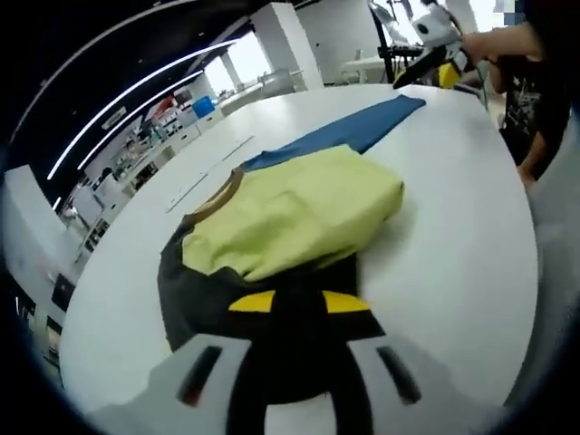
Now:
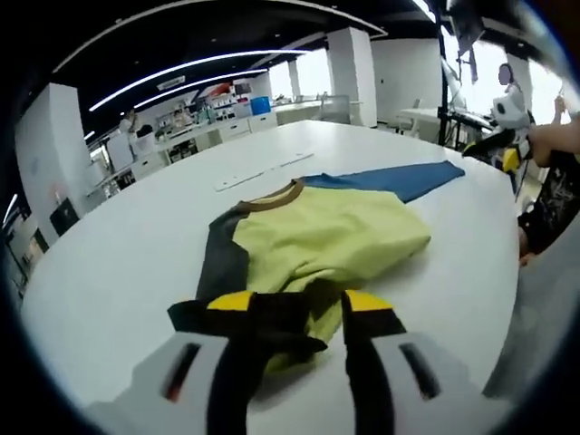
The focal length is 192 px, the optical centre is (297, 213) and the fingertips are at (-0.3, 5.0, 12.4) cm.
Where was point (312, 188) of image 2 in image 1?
[252, 172]
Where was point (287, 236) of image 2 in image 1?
[229, 240]
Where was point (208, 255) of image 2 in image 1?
[163, 288]
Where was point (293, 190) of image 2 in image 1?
[232, 183]
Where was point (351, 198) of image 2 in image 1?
[296, 169]
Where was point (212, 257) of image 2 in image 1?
[167, 289]
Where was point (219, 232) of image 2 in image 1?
[170, 258]
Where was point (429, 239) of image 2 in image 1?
[401, 188]
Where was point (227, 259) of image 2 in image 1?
[181, 286]
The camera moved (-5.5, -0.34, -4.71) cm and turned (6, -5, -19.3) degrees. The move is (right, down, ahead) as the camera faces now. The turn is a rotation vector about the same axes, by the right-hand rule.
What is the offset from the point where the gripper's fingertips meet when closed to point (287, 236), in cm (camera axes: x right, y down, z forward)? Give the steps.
Match in image 1: (229, 240)
Lens distortion: too large to triangulate
Estimated depth: about 22.7 cm
Right of the camera = (x - centre x) * depth / focal length = (287 - 297) * 22.7 / 192 = -1.2 cm
Down from the camera = (y - centre y) * depth / focal length = (236 - 213) * 22.7 / 192 = 2.7 cm
From the fingertips = (right, down, depth) - fingertips = (-1.2, 2.7, 22.7) - (-0.3, 5.0, 12.4) = (-0.9, -2.3, 10.3) cm
Between the fingers? no
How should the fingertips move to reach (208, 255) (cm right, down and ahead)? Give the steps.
Match in image 1: (163, 288)
Lens distortion: too large to triangulate
Estimated depth: about 24.0 cm
Right of the camera: about -12.2 cm
Down from the camera: about 5.8 cm
From the fingertips = (right, down, depth) - fingertips = (-12.2, 5.8, 24.0) - (-0.3, 5.0, 12.4) = (-11.9, 0.8, 11.6) cm
Between the fingers? no
